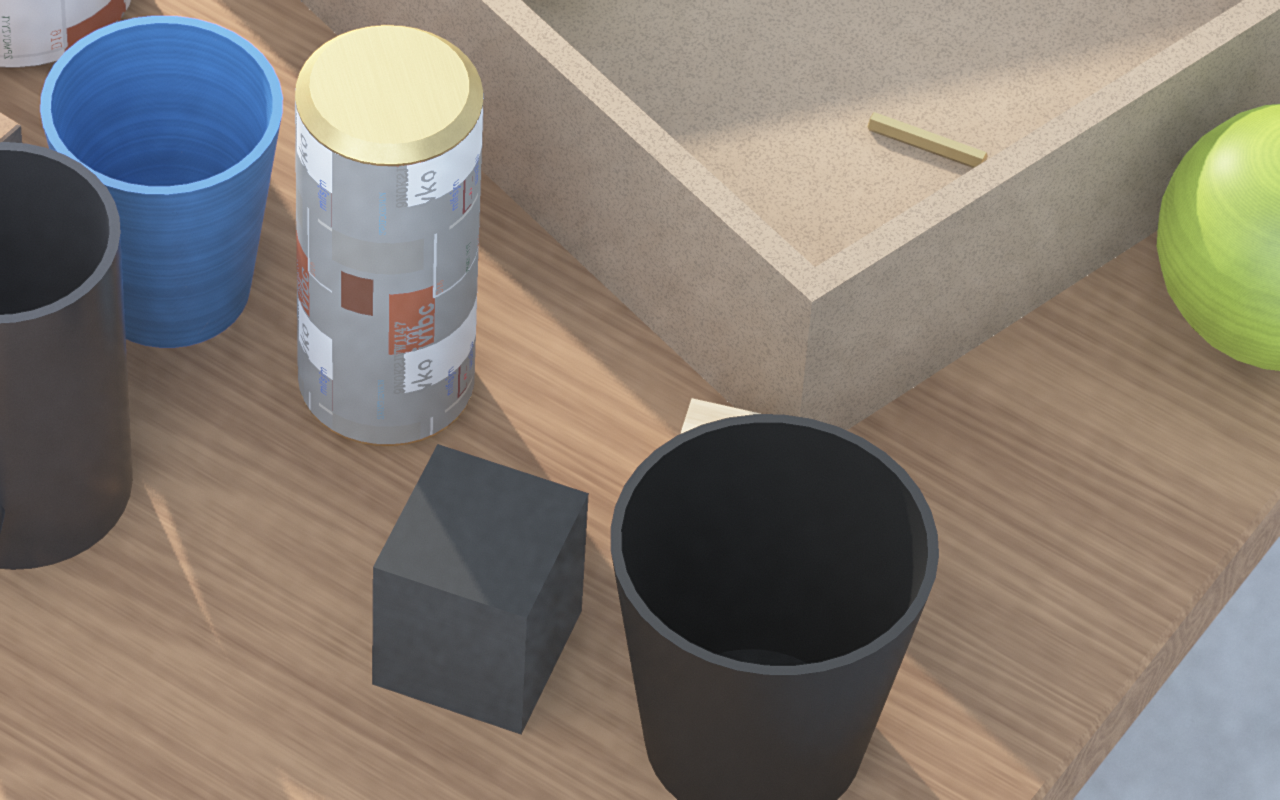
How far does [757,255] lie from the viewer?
1.52 meters

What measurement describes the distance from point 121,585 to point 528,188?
0.620 feet

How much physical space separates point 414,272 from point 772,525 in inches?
4.96

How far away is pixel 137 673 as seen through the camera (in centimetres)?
150.4

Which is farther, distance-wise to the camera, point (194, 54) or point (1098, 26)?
point (1098, 26)

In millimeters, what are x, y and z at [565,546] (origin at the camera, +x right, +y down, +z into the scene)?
(-21, 41, 1474)

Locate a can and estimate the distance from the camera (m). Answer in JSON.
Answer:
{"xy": [387, 233], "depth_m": 1.481}

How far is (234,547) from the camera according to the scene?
153.5 centimetres

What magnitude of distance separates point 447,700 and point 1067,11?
34.1 centimetres

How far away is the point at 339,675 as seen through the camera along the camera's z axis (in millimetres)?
1507

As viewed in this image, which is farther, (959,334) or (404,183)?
(959,334)

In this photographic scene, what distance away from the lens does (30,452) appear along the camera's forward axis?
1.49 meters

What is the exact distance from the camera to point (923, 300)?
1.55 m

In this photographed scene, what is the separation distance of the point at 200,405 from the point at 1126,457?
27.8cm

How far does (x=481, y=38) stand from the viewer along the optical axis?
1.59 metres

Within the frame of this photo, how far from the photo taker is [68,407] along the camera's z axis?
58.17 inches

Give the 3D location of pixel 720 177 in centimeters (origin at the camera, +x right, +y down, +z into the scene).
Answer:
(2.5, -6.9, 163.1)

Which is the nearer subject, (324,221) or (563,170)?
(324,221)
